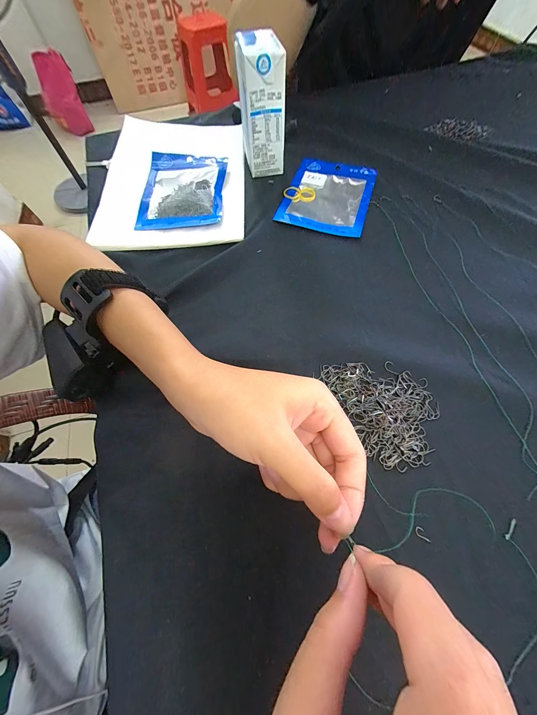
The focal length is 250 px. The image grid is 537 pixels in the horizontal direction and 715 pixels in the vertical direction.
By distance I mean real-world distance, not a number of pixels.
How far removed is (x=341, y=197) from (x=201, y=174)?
170 millimetres

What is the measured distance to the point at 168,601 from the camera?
314 millimetres

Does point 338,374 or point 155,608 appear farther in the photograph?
point 155,608

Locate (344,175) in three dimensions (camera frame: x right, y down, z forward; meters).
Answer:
(0.096, -0.231, 0.321)

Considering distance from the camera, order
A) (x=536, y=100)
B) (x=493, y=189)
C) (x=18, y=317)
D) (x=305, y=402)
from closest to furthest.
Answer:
(x=305, y=402) < (x=18, y=317) < (x=493, y=189) < (x=536, y=100)

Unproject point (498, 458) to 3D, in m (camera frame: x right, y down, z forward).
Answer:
(0.162, 0.072, 0.179)

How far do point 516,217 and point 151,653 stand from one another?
63.4 centimetres

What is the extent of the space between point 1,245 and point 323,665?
310 millimetres

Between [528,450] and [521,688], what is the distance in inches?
5.03

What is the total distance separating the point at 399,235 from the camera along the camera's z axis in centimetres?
27.5

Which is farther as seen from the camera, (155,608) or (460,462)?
(155,608)

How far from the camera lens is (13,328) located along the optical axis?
198 mm

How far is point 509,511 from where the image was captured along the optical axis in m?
0.164

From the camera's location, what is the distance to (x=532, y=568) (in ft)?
0.497

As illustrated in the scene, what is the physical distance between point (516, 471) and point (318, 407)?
0.518 ft

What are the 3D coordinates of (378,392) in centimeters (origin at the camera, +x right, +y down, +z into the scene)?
(8.6, 2.8, 19.9)

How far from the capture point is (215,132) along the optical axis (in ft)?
1.307

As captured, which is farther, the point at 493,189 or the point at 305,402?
the point at 493,189

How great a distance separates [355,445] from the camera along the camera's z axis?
0.139 meters

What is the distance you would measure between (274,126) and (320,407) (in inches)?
12.66

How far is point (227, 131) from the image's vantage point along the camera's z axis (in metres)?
0.399

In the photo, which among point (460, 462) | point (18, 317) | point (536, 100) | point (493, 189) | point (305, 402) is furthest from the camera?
point (536, 100)

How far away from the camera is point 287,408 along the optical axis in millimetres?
130
